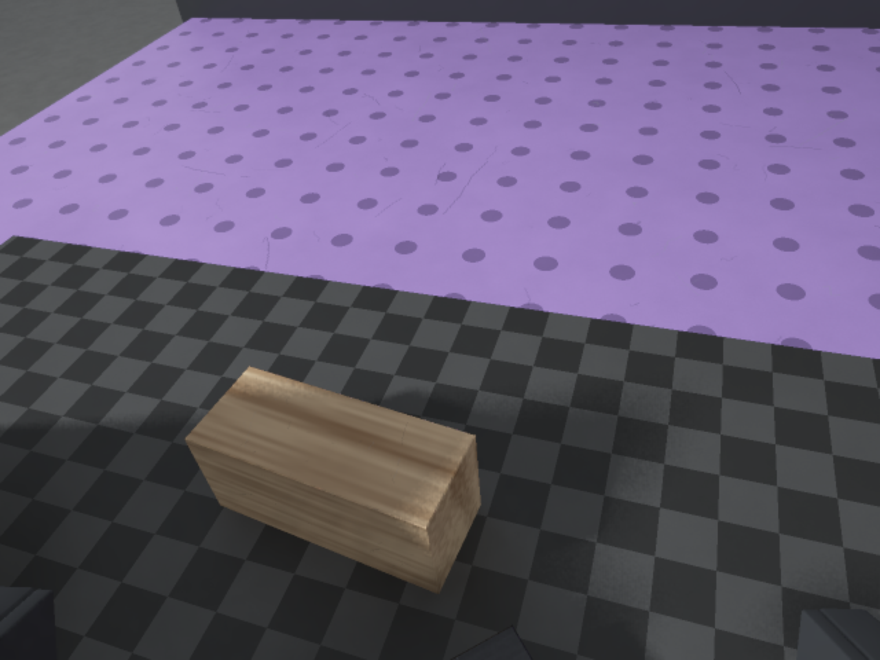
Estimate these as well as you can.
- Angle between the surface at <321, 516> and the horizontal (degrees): 90°
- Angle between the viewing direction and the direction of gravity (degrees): 48°
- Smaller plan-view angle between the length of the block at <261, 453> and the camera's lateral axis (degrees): 25°
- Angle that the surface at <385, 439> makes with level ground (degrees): 0°
